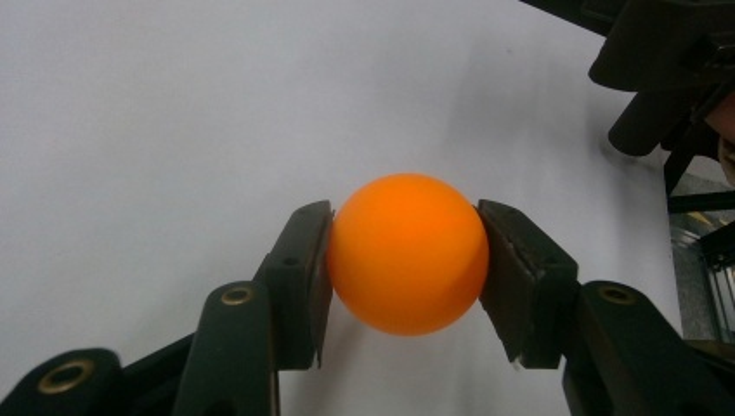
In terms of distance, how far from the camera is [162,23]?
0.681ft

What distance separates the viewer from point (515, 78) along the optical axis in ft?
0.818

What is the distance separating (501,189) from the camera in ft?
0.621

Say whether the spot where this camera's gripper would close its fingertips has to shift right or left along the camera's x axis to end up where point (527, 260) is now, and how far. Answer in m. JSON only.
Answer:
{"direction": "right", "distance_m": 0.020}

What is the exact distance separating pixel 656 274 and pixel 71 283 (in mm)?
244

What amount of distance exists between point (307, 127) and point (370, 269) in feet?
0.425

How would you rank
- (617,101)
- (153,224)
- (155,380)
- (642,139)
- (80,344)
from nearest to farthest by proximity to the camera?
(155,380)
(80,344)
(153,224)
(642,139)
(617,101)

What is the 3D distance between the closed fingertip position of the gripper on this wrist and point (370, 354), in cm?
4.8

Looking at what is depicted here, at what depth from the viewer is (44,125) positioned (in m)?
0.156

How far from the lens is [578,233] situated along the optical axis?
18.4 cm

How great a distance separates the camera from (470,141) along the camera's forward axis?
20.5 centimetres

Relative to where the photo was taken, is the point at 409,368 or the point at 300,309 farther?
the point at 409,368

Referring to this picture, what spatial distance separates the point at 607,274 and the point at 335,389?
0.445ft

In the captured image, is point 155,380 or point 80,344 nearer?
point 155,380

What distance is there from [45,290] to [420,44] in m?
0.233

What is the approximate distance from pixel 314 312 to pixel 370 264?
1.5 centimetres

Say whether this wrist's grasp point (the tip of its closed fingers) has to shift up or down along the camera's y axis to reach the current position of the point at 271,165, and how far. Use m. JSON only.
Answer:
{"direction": "up", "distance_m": 0.026}

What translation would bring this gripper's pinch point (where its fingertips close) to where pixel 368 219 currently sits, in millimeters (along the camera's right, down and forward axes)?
(-9, -5, -41)

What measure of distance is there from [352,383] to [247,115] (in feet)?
0.426

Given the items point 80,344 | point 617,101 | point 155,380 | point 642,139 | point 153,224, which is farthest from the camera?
point 617,101

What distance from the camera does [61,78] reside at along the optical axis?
17.1 cm

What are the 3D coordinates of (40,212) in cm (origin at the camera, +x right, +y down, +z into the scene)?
(-11.8, 0.2, 13.5)

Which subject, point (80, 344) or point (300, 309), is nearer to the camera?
point (300, 309)

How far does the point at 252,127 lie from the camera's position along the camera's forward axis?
17.9 cm

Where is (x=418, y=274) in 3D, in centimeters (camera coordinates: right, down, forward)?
(0.9, 1.2, 6.9)

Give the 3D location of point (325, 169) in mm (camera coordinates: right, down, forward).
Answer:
(-20, -18, 173)

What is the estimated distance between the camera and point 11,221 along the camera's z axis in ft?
0.431
